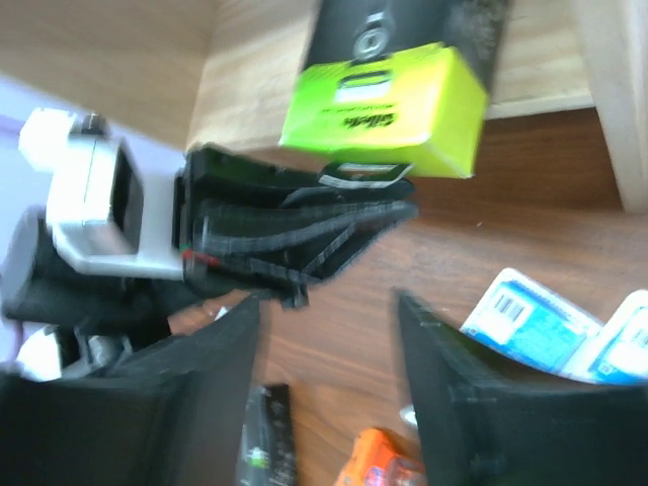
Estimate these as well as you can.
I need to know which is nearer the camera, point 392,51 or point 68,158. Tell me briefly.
Point 68,158 is in front.
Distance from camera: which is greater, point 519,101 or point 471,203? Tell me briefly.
Point 471,203 is the farther one.
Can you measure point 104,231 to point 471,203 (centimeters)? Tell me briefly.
Close to 36.7 centimetres.
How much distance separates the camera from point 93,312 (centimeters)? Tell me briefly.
It's roughly 23.8 centimetres from the lens.
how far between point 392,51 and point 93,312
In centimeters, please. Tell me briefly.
Roughly 22.5 centimetres.
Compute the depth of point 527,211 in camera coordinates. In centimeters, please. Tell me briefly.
Point 527,211 sits about 39.6 centimetres away.
